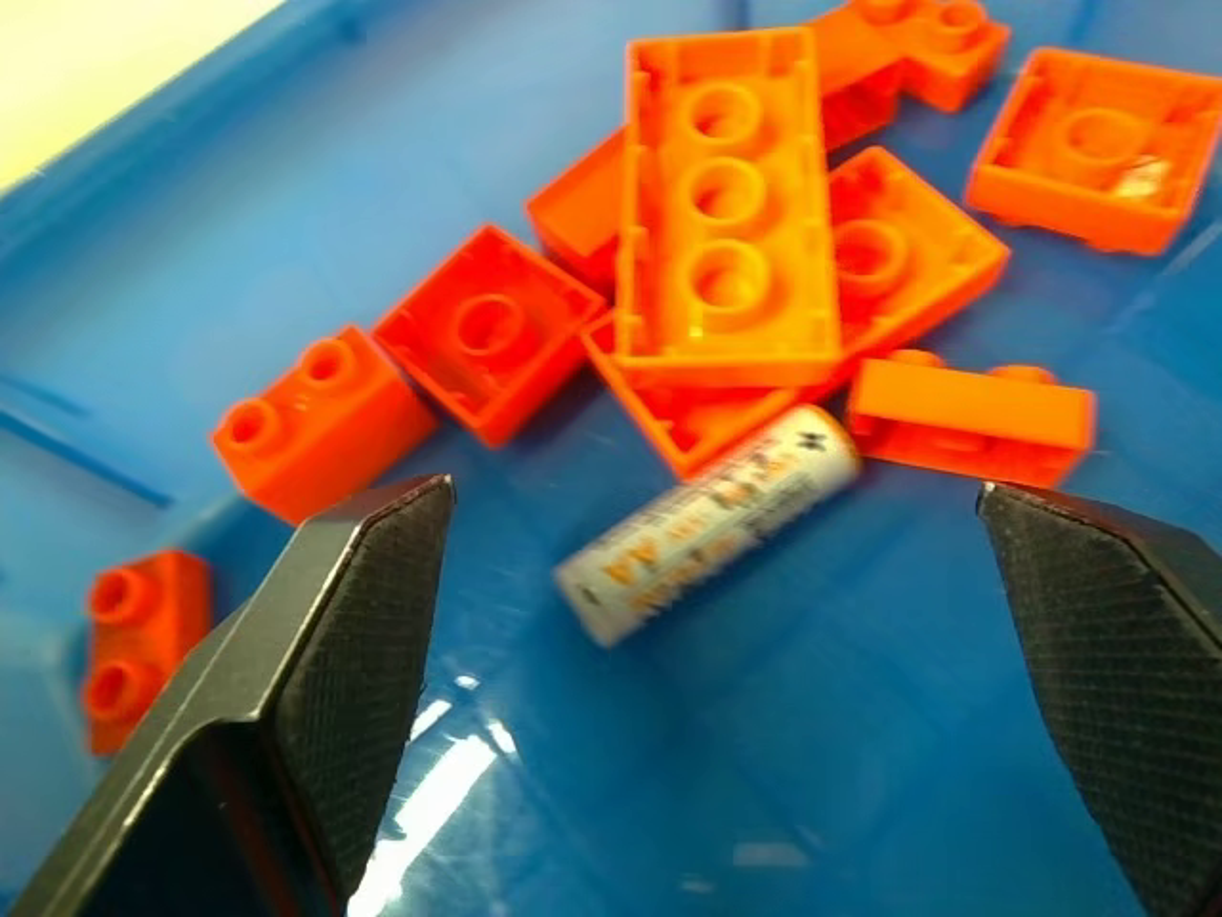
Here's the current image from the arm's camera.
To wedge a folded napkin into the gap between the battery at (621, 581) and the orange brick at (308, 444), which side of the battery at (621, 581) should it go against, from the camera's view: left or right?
left
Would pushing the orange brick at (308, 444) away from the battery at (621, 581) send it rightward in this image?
no
